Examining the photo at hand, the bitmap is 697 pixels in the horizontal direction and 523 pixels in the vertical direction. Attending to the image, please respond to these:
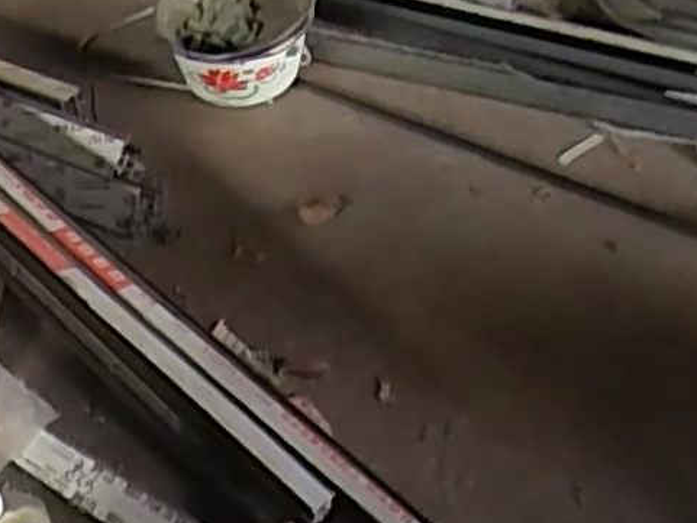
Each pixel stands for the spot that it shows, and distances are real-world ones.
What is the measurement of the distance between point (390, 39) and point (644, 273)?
0.632 m

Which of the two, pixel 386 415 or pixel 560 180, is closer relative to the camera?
pixel 386 415

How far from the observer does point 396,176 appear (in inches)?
51.53

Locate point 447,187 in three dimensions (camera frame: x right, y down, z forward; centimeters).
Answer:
(12.9, -9.8, 129.7)

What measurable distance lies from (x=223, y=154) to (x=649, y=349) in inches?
25.75

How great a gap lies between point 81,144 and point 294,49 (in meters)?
0.342

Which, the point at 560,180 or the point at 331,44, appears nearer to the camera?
the point at 560,180

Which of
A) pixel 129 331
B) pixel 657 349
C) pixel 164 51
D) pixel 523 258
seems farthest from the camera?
pixel 164 51

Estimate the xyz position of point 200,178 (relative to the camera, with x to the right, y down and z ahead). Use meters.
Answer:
(-0.206, -0.116, 1.323)

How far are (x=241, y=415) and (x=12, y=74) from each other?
2.402 feet

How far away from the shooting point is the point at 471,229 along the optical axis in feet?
4.030

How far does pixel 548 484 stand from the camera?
94.1 centimetres

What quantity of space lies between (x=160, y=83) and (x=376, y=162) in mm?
389

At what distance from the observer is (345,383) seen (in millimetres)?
1018

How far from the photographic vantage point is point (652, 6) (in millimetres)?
1595

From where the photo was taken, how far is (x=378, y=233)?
3.988ft

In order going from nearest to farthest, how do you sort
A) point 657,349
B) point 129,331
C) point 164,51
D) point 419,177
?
point 129,331 < point 657,349 < point 419,177 < point 164,51

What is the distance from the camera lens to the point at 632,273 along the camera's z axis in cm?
116.2

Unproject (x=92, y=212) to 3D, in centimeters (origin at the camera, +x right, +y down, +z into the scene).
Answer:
(-33.0, -6.4, 120.5)

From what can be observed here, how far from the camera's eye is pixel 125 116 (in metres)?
1.432

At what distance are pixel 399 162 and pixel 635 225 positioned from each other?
1.025 feet

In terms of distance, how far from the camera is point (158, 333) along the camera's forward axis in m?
0.944

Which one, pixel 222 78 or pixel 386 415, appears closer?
pixel 386 415
